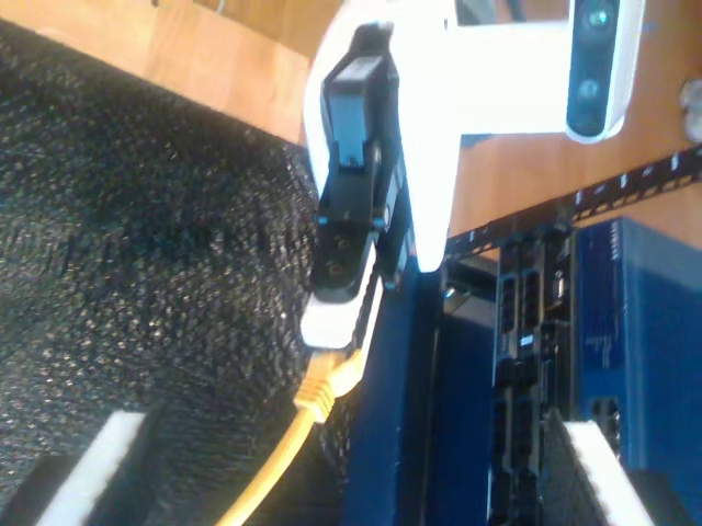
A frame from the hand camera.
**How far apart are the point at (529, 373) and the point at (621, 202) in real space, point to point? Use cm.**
~15.9 centimeters.

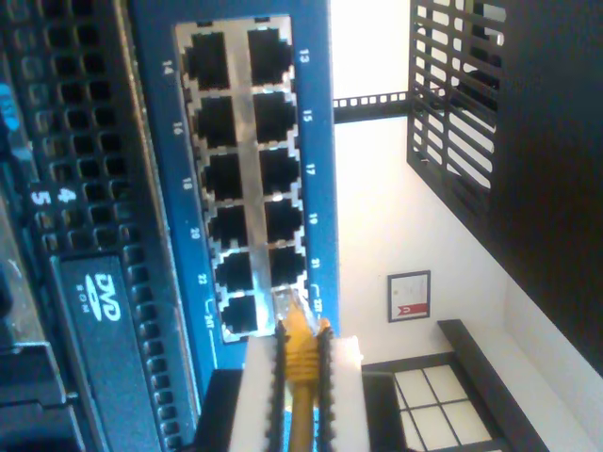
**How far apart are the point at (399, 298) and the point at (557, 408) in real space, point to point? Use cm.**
~82.8 centimeters.

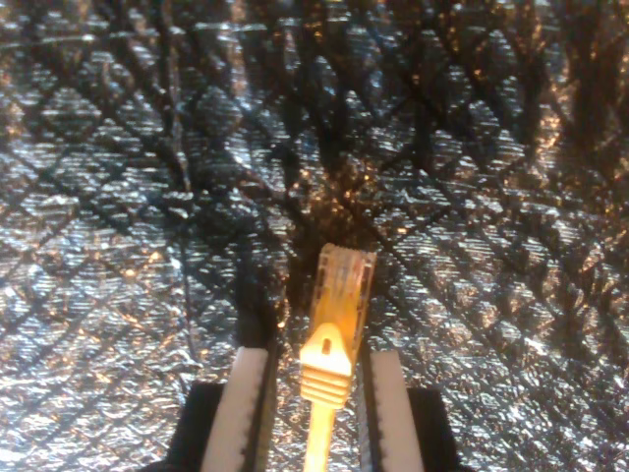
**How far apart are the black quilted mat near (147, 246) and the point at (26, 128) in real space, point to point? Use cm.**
~3.2 centimeters.

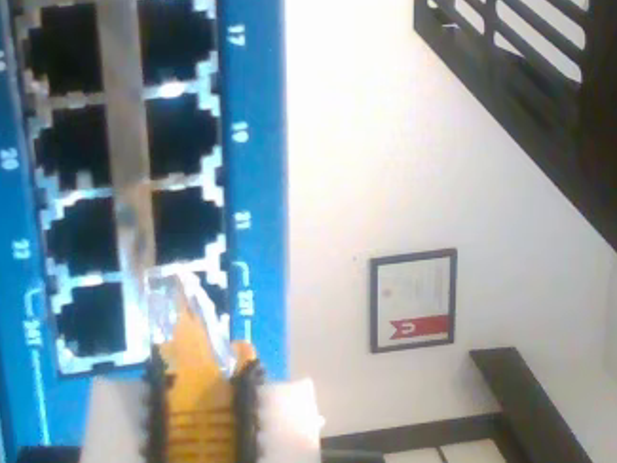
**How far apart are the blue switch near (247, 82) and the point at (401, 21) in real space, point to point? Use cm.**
~238.1 centimeters.

